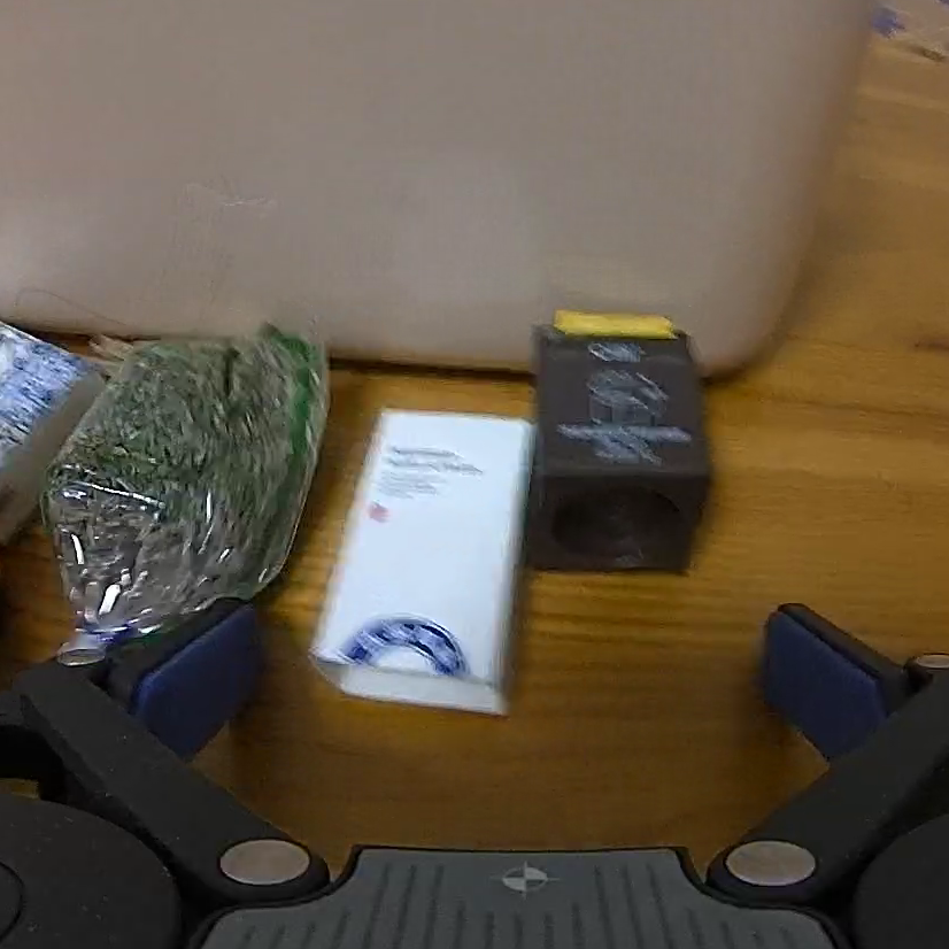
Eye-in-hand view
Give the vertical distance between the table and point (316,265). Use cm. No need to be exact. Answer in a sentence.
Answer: Its height is 4 cm.
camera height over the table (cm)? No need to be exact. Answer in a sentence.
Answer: It's 15 cm up.
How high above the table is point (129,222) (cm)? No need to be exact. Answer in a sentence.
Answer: It's 5 cm up.
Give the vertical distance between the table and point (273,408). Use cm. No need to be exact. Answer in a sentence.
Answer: Its height is 3 cm.
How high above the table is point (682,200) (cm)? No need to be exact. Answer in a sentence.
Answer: Its height is 6 cm.
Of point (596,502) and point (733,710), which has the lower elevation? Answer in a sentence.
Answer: It's point (733,710).
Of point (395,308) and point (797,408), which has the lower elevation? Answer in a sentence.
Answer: It's point (797,408).
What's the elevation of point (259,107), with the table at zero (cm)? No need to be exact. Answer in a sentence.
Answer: It's 8 cm up.
